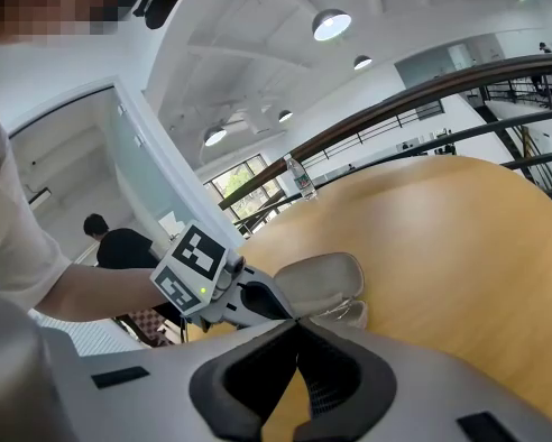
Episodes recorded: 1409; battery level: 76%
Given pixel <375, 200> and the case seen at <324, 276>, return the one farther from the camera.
Pixel <375, 200> is the more distant one.

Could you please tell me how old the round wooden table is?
I'm afraid the table's age can't be told from this photo.

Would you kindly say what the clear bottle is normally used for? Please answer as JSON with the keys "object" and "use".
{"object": "clear bottle", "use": "holding drinks such as water"}

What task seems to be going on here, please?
Handling a grey case with hand-held grippers.

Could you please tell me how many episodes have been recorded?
So far, 1409 episodes have been recorded.

